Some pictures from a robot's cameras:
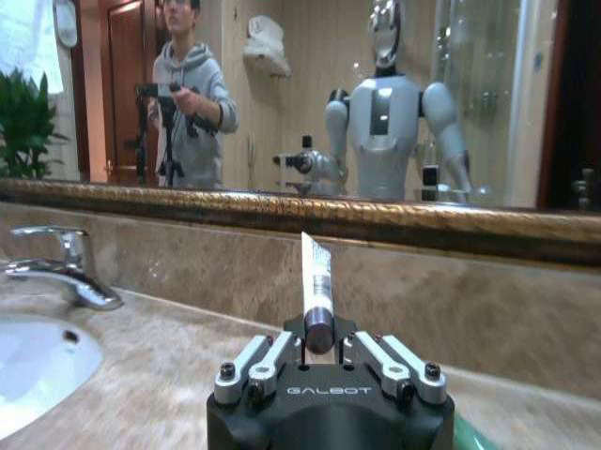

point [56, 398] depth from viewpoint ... 38.1cm
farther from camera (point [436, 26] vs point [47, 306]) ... point [436, 26]
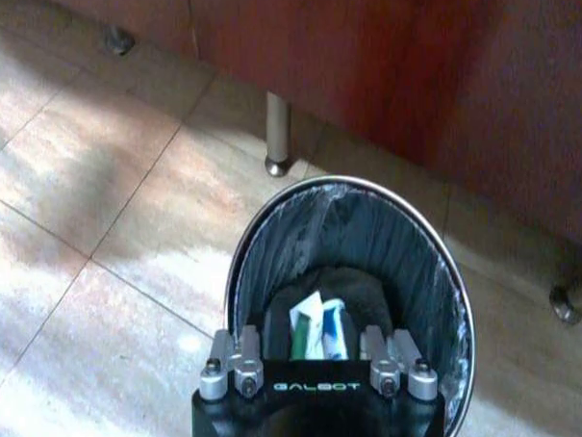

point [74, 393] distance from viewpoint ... 48.1cm
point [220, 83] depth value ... 76.9cm
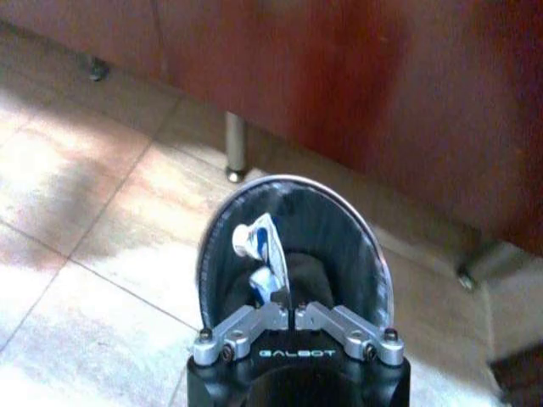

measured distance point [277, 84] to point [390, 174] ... 23.4cm
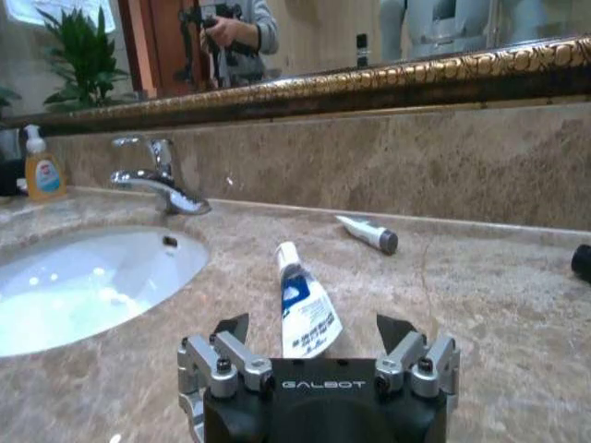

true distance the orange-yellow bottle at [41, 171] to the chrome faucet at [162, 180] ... 51.3cm
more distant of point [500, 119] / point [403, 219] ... point [403, 219]
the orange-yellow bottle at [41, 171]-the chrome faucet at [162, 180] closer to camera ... the chrome faucet
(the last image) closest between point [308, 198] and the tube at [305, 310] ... the tube at [305, 310]
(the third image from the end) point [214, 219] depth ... 61.8cm
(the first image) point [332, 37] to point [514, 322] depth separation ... 218.2cm
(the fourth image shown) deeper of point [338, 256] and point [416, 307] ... point [338, 256]
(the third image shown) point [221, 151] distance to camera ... 73.4cm
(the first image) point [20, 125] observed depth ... 101.1cm
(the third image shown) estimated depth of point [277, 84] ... 46.2cm
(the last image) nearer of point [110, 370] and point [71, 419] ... point [71, 419]
